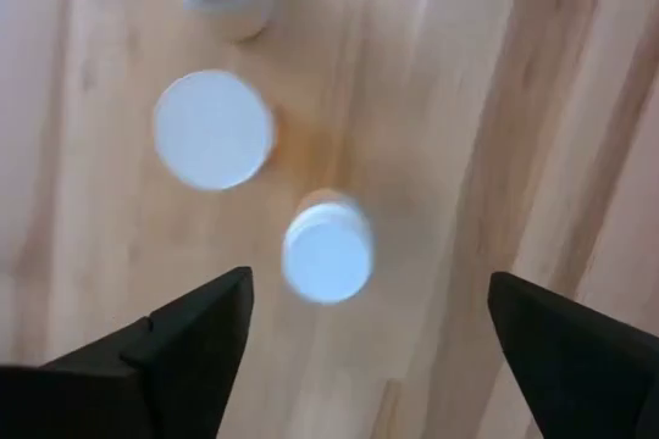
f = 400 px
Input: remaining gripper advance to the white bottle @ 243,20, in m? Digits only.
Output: 0.099
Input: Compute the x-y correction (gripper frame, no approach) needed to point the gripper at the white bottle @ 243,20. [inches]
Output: left by 2.1 and up by 3.2
